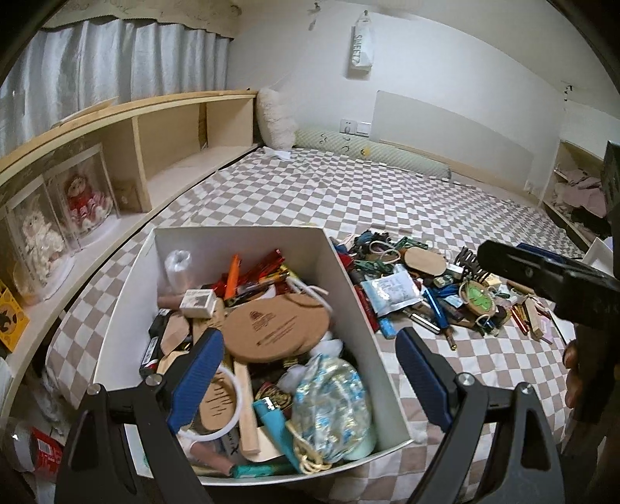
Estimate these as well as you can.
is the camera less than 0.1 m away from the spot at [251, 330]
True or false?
false

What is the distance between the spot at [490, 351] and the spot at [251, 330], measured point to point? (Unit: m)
0.415 m

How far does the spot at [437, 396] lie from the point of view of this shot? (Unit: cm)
6.5 cm

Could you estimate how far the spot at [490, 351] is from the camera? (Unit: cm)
32.4 cm

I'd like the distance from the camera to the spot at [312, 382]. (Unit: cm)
17.9 cm

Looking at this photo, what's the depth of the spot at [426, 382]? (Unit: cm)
7.5 cm

